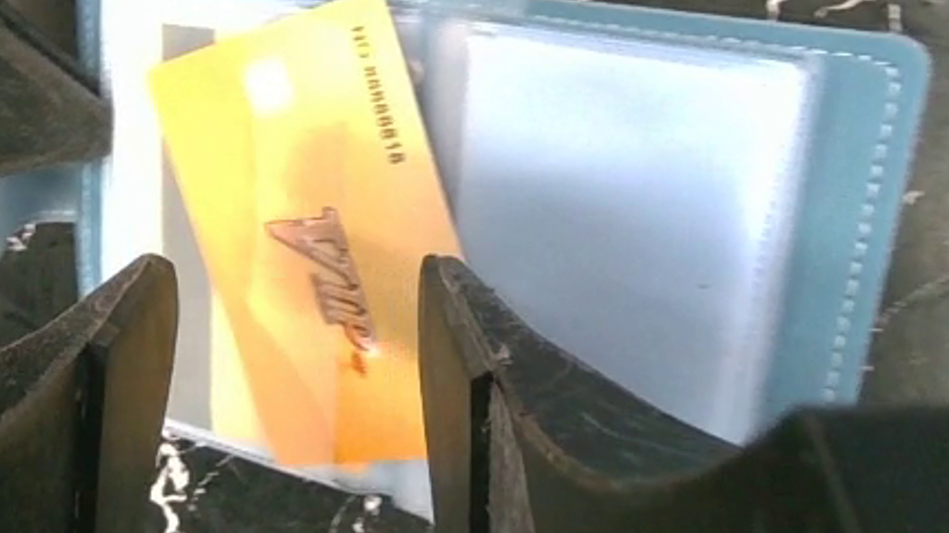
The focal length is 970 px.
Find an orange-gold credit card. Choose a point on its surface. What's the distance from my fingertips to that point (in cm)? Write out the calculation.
Where the fingertips would meet: pixel (290, 277), depth ≈ 14.9 cm
Orange-gold credit card: pixel (296, 147), depth ≈ 17.8 cm
Ahead = object depth − fingertip depth = 17.8 − 14.9 = 2.9 cm
Right of the fingertips ≈ 0.0 cm
Down from the fingertips ≈ -2.0 cm
Total distance = √(ahead² + right² + down²) = √(2.9² + 0.0² + (-2.0)²) = 3.5 cm
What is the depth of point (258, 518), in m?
0.221
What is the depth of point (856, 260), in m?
0.148
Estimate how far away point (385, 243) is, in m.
0.175
